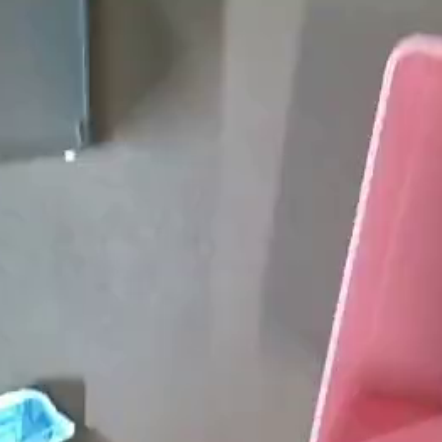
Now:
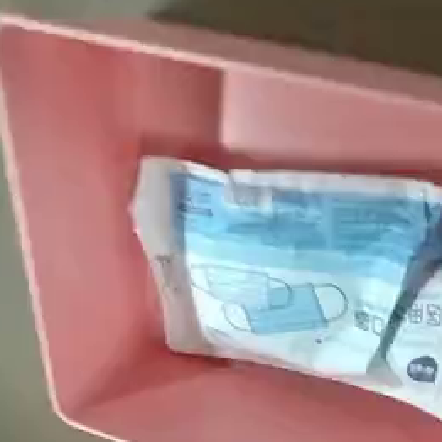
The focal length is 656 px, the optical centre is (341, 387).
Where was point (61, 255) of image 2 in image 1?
[358, 285]
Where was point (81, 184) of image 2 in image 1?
[379, 217]
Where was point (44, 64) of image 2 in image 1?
[404, 94]
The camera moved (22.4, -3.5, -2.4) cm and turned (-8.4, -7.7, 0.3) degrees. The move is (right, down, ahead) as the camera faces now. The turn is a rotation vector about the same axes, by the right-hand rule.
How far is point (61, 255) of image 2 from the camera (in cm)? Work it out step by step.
In image 1: (358, 285)
Lens distortion: small
Corrected for the turn = (358, 285) rotated by (8.4, 7.7, -0.3) degrees = (449, 181)
Disparity in x = 449 - 61 = 388 px
Pixels from centre = 449 - 341 = 108 px
Depth = (focal length * move right - pixels from centre * move ahead) / disparity = (656 * 22.4 - 108 * (-2.4)) / 388 = (14694.4 - (-259.2)) / 388 = 14953.6 / 388 = 38.5 cm
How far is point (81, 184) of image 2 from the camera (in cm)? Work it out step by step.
In image 1: (379, 217)
Lens distortion: small
Corrected for the turn = (379, 217) rotated by (8.4, 7.7, -0.3) degrees = (472, 105)
Disparity in x = 472 - 81 = 391 px
Pixels from centre = 472 - 341 = 131 px
Depth = (focal length * move right - pixels from centre * move ahead) / disparity = (656 * 22.4 - 131 * (-2.4)) / 391 = (14694.4 - (-314.4)) / 391 = 15008.8 / 391 = 38.4 cm
